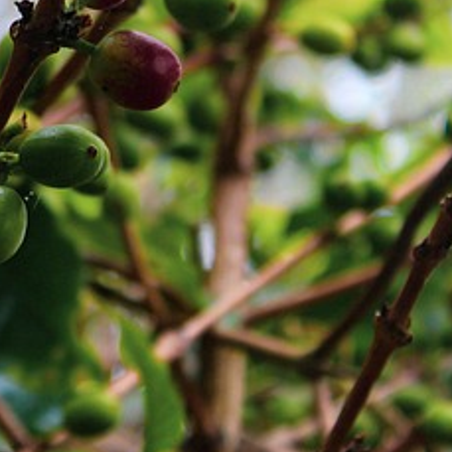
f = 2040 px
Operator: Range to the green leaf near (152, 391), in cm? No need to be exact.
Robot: Roughly 47cm.
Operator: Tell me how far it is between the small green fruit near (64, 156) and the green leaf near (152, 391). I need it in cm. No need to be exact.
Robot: approx 15cm
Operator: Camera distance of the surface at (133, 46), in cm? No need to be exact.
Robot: 33cm from the camera.
